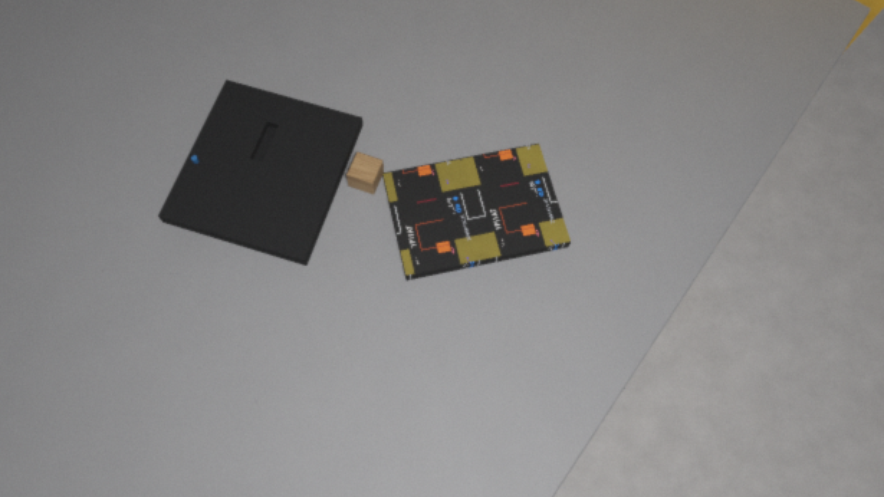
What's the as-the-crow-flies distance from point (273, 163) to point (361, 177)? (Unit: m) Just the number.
0.102
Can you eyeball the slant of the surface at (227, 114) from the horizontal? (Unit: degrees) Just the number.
0
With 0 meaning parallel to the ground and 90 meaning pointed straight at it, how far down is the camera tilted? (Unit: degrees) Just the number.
69
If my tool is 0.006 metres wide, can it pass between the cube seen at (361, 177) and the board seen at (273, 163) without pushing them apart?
yes
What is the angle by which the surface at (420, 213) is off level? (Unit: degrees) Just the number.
0
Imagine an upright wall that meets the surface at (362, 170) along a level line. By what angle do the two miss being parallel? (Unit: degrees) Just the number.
88
